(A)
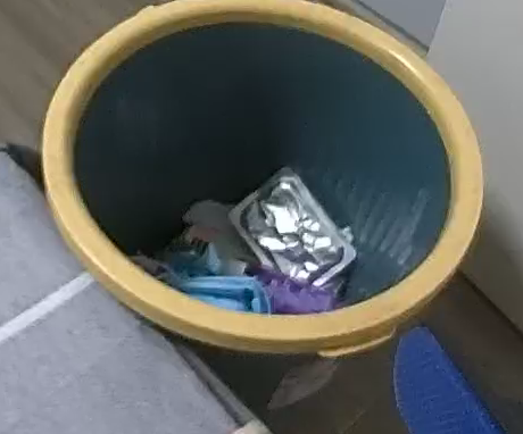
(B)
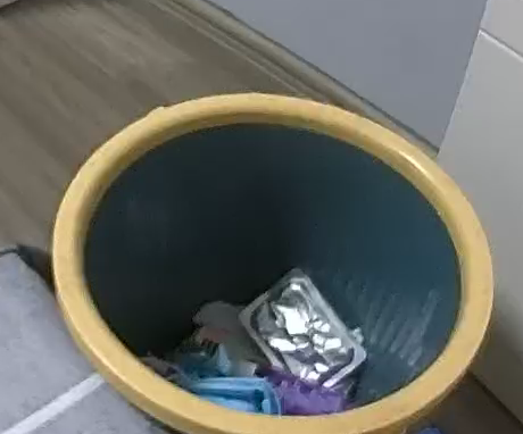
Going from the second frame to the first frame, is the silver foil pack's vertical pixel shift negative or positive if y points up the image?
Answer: Positive
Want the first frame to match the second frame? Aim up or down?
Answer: Up
